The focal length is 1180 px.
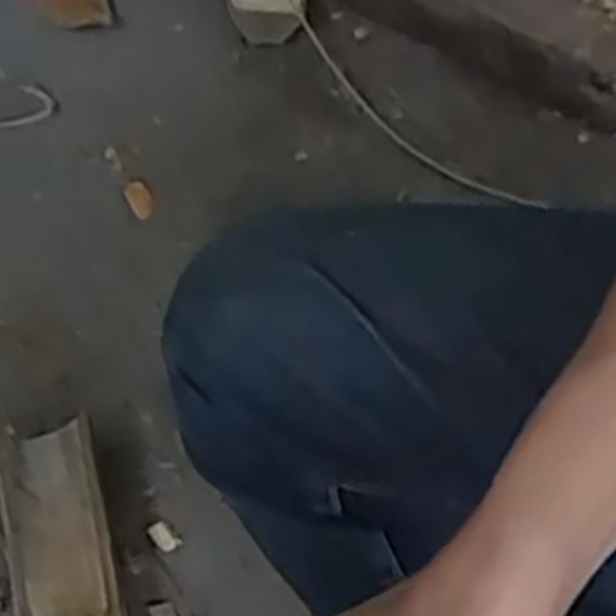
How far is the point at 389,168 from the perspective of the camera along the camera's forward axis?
750 mm

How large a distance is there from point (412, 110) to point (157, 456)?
0.29 metres

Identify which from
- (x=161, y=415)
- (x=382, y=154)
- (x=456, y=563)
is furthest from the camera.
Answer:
(x=382, y=154)

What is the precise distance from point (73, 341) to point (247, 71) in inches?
9.06

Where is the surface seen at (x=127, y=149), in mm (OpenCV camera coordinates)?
(-118, -102, 777)

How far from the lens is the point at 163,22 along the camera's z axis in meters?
0.83

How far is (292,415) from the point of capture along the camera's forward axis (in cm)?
47.3

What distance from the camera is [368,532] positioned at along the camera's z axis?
1.542 feet

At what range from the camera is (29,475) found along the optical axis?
0.63m

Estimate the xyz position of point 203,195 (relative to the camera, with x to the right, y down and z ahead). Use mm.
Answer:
(-66, -70, 753)

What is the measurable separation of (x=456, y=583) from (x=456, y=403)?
0.355ft

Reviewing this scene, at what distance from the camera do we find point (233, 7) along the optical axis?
80.9cm

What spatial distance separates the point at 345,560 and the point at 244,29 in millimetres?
443

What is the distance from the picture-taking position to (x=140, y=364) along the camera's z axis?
68.1cm

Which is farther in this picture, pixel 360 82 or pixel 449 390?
pixel 360 82

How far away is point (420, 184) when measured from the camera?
0.74m

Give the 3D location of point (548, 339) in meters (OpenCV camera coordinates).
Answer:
(0.091, 0.013, 0.458)

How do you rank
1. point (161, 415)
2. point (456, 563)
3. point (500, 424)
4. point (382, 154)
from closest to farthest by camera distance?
point (456, 563) < point (500, 424) < point (161, 415) < point (382, 154)

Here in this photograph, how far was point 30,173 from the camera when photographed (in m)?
0.77

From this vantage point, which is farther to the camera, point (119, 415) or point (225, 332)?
point (119, 415)

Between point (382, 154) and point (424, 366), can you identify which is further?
point (382, 154)

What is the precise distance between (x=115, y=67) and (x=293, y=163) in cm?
15.4

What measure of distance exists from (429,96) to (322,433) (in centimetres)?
36.9
